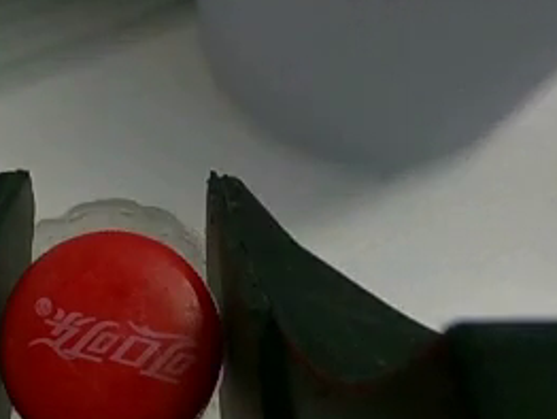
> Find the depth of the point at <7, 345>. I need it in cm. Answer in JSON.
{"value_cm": 10.6}
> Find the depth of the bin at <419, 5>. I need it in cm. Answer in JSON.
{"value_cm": 29.2}
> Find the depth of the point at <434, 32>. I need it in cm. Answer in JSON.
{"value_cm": 30.9}
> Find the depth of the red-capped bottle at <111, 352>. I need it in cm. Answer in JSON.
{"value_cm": 10.4}
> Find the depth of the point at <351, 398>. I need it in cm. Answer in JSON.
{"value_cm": 4.5}
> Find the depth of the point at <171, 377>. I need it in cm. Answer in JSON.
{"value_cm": 10.6}
